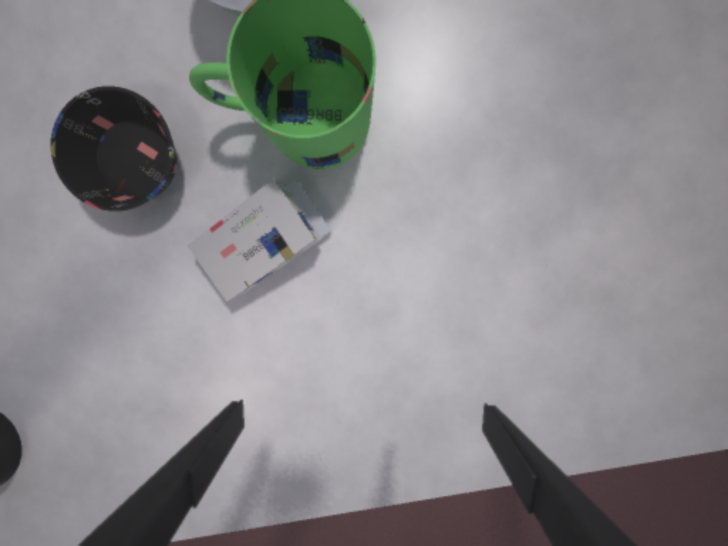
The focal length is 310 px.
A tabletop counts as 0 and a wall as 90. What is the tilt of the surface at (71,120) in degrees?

64

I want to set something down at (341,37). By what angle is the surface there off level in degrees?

89

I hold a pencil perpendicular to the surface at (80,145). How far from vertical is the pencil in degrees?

63

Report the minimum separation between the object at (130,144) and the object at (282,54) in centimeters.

4

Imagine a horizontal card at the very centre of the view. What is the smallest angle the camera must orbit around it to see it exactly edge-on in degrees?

86

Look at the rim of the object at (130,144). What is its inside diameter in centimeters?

10

